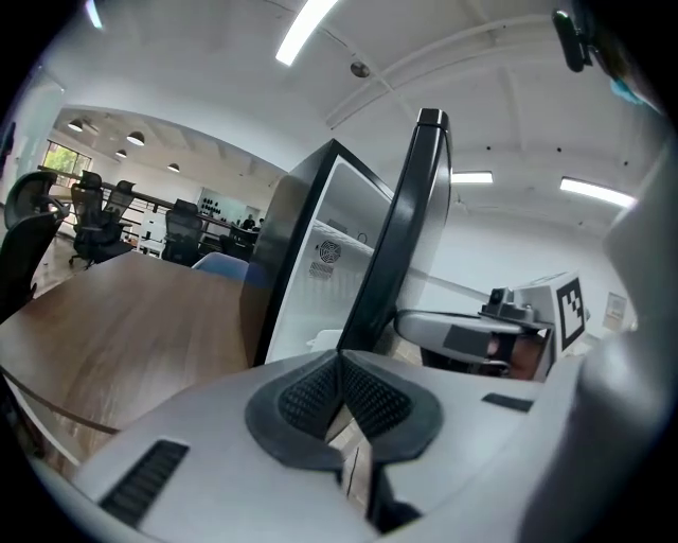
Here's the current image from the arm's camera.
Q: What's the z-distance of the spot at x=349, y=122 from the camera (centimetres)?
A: Roughly 231.2 cm from the viewpoint.
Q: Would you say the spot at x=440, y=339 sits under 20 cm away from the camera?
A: yes
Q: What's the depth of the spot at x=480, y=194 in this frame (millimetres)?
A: Close to 2360 mm.
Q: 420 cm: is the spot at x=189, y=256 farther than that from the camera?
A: no
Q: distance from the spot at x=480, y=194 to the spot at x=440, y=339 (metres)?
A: Best guess: 3.867 m.
